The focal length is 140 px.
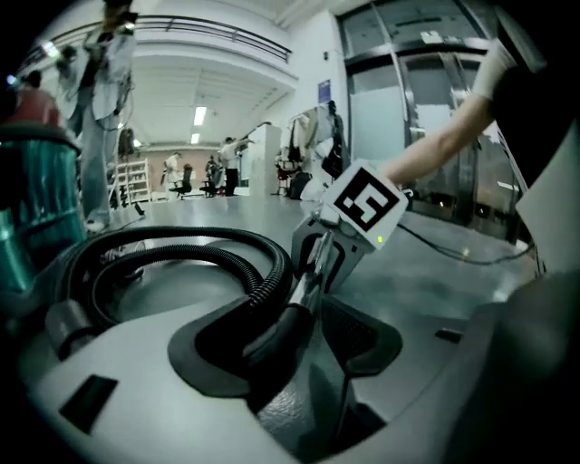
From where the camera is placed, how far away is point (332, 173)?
1.805m

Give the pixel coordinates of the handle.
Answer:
(282,327)

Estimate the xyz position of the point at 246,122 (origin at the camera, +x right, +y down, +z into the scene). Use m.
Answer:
(-1.559, -3.945, 4.256)

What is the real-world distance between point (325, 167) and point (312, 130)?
23.87 inches

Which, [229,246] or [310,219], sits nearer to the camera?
[310,219]

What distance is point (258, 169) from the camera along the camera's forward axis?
10.139 feet

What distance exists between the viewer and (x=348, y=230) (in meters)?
0.181

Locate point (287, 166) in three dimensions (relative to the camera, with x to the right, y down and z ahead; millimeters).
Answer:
(-20, -1171, 2451)

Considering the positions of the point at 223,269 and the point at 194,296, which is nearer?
the point at 194,296

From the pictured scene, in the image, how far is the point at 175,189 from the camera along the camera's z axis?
3.017m

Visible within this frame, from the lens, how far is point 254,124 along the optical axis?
13.308ft

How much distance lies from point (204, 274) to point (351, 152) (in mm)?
2696

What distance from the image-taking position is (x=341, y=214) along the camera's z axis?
0.159 metres

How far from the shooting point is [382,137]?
5.471 feet

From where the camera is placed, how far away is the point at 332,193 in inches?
6.19

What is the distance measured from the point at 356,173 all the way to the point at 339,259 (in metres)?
0.134

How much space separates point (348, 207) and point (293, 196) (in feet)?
6.207

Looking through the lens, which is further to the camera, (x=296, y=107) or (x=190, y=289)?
(x=296, y=107)
